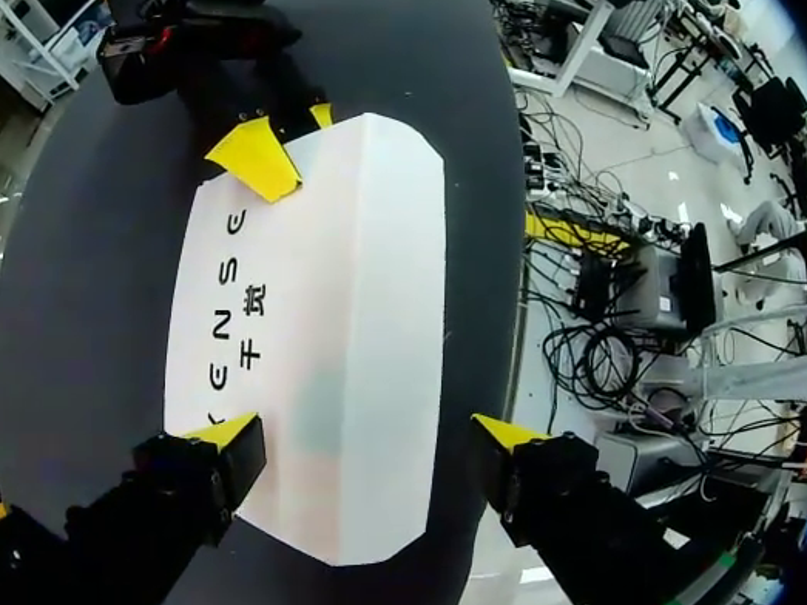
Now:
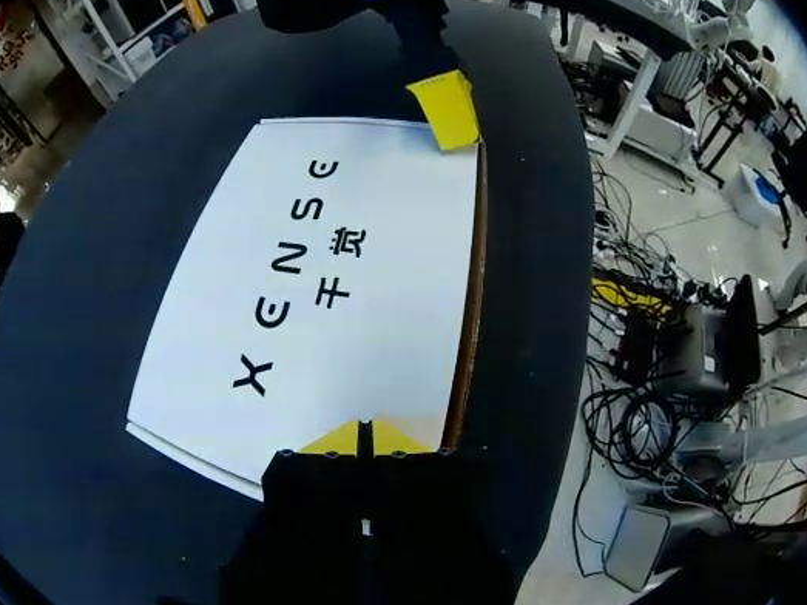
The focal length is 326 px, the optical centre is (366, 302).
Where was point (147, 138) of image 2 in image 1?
[96, 183]
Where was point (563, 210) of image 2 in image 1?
[493, 238]
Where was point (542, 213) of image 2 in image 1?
[472, 245]
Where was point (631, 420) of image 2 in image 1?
[592, 355]
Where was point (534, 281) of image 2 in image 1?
[463, 312]
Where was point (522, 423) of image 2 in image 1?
[457, 424]
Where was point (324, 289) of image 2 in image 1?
moved
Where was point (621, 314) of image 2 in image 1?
[575, 254]
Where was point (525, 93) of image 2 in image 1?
[461, 99]
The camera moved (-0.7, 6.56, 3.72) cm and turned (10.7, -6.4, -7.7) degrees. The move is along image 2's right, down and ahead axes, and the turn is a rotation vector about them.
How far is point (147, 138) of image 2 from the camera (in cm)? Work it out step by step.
Match in image 1: (96, 183)
Lens distortion: too large to triangulate
Depth ≈ 27.0 cm
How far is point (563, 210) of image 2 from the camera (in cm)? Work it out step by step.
Match in image 1: (493, 238)
Lens distortion: too large to triangulate
Depth ≈ 17.2 cm
